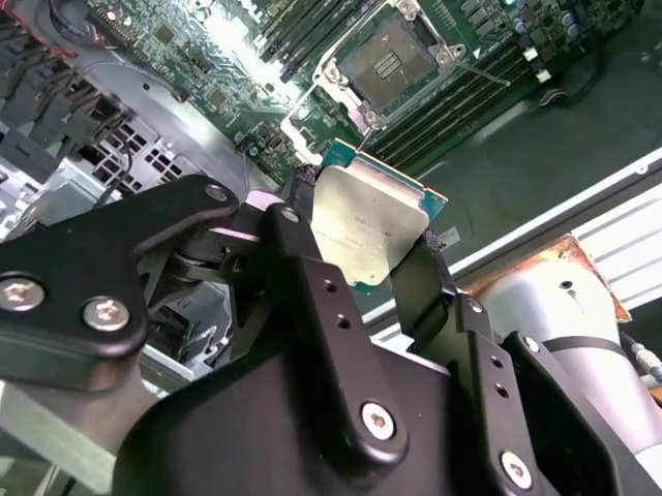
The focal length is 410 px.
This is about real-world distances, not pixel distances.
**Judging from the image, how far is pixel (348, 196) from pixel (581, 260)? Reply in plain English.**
Pixel (581, 260) lies at a distance from pixel (348, 196) of about 39.3 centimetres.

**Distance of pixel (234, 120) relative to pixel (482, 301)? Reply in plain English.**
The Euclidean distance from pixel (482, 301) to pixel (234, 120) measures 32.3 centimetres.

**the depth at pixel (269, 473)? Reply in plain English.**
As far as I can tell, pixel (269, 473) is 5.6 centimetres from the camera.

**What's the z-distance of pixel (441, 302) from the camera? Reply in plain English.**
From the viewpoint of this photo, pixel (441, 302) is 12.7 centimetres away.

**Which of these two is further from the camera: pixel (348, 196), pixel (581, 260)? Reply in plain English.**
Between pixel (581, 260) and pixel (348, 196), the one that lies farther from the camera is pixel (581, 260).

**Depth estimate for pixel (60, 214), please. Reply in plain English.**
The distance from the camera to pixel (60, 214) is 32.1 centimetres.

